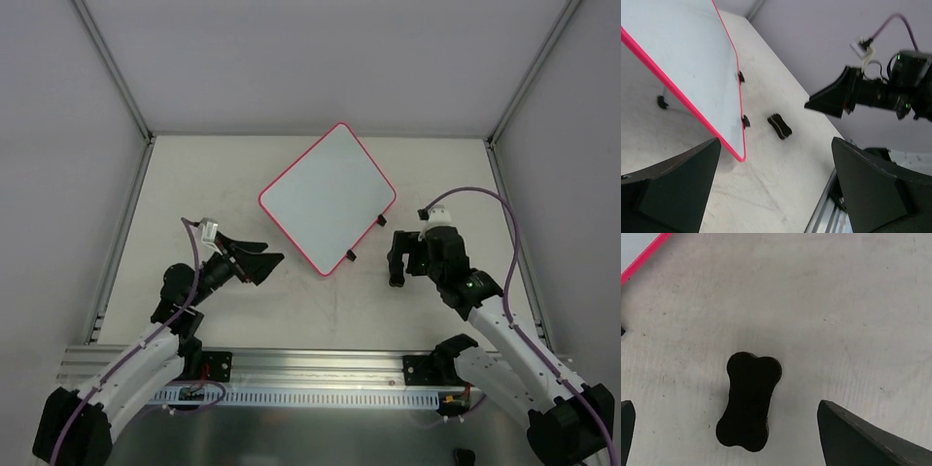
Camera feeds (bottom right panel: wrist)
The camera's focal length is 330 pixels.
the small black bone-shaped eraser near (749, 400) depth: 244 millimeters
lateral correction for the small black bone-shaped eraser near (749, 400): right
